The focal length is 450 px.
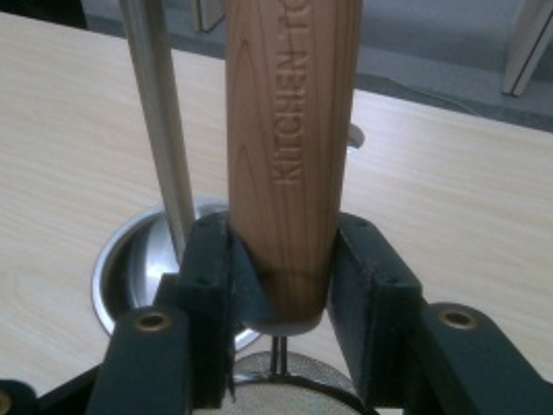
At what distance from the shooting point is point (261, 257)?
3.64 inches

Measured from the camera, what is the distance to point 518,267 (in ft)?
1.166

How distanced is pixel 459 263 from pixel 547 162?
0.161 meters

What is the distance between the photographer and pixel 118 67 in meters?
0.518

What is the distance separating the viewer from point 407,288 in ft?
0.248

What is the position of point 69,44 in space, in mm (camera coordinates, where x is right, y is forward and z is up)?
(-263, 549, 207)

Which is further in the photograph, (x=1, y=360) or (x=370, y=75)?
(x=370, y=75)

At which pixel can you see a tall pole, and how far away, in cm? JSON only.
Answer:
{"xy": [155, 104], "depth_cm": 23.1}

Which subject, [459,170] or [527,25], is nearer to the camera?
[459,170]

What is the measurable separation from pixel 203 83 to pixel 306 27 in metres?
0.442

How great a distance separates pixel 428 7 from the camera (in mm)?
2315

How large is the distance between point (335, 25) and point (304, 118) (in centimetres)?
1.6

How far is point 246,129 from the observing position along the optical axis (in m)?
0.085

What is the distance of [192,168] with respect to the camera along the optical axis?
0.413 m

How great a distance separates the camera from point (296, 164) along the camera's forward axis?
0.281 ft

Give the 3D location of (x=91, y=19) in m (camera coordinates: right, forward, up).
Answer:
(-0.852, 2.010, 0.866)

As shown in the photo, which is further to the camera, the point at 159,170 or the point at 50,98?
the point at 50,98

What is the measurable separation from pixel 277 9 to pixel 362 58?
6.725 feet
